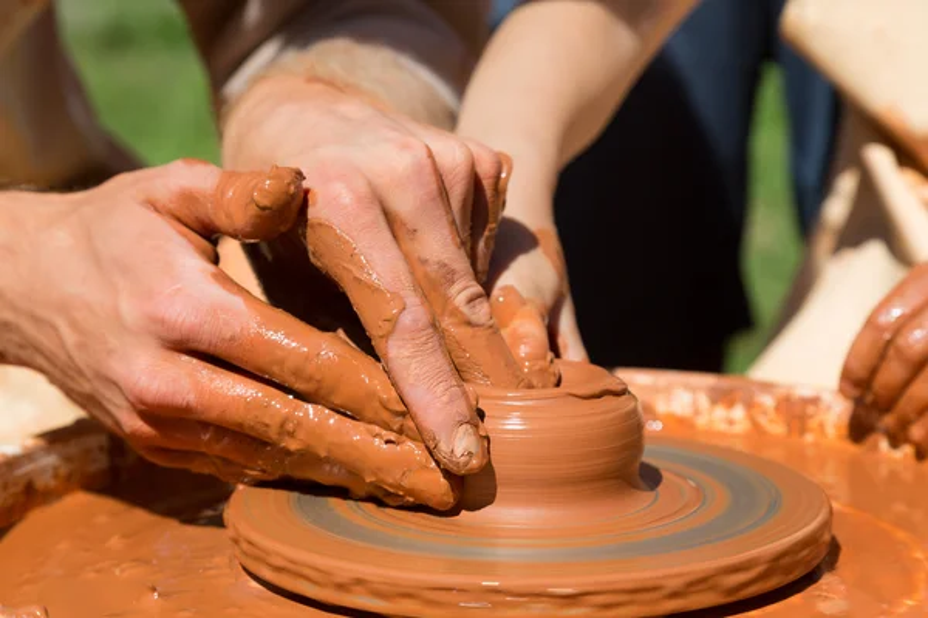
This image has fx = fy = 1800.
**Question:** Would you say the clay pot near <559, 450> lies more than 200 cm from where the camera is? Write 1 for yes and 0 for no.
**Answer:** 0

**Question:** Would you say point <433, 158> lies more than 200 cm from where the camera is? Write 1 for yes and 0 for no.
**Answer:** 0

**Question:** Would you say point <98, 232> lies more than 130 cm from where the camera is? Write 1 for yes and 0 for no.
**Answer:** 0

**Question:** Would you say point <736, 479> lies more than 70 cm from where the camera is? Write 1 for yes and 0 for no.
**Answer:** 1

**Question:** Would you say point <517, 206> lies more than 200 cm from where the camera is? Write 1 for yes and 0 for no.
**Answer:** 0

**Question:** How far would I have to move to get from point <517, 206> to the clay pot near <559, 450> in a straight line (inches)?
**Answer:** 8.1 in.

